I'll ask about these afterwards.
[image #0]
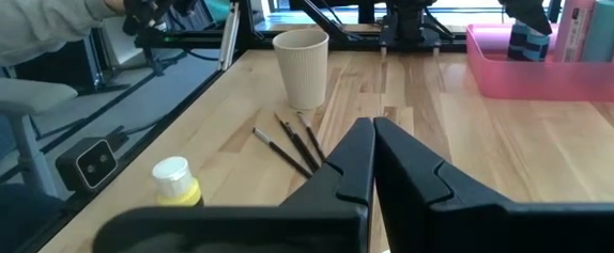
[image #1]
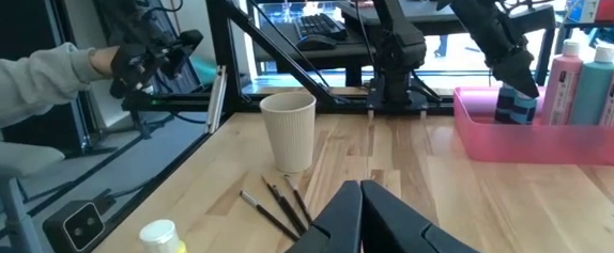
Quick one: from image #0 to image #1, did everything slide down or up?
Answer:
down
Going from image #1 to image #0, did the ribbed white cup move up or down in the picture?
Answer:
up
